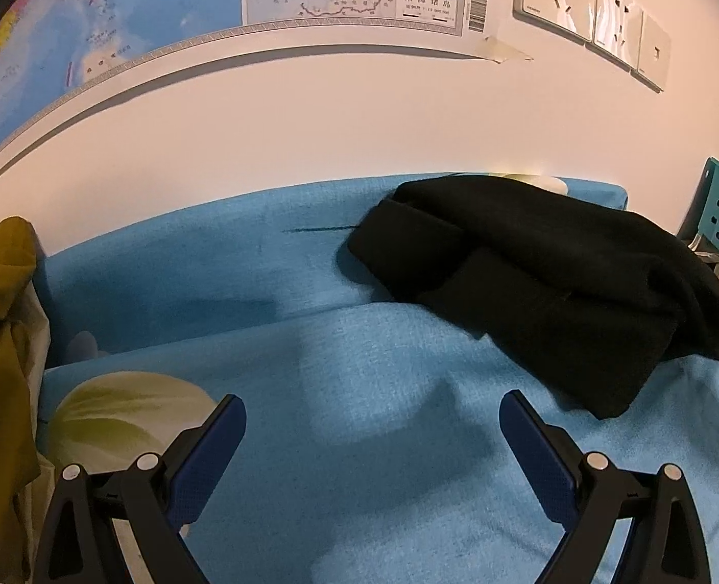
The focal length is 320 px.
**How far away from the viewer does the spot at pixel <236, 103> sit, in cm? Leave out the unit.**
15.9

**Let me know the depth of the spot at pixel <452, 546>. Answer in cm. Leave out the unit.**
9.7

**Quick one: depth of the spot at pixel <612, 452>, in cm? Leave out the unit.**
11.3

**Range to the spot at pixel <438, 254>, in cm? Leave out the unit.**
18.9

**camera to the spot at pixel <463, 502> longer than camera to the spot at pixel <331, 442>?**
Nope.

